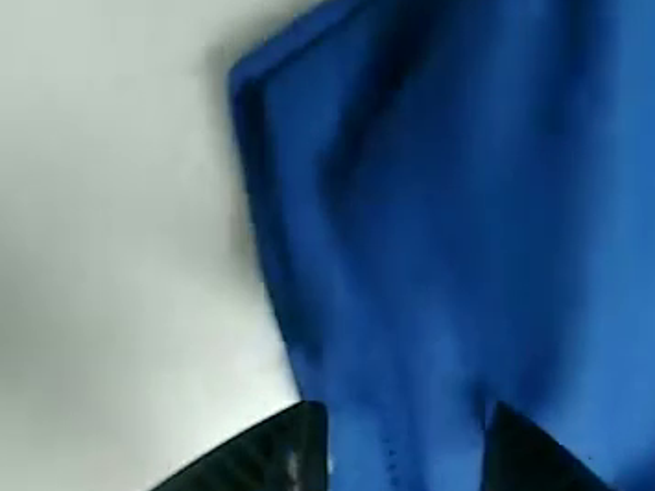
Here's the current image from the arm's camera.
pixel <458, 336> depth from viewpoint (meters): 0.13
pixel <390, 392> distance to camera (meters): 0.14
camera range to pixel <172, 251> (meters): 0.14
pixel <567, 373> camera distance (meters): 0.13
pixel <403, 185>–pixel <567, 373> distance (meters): 0.04
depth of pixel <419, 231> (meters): 0.13
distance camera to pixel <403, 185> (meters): 0.13
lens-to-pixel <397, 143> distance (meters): 0.13
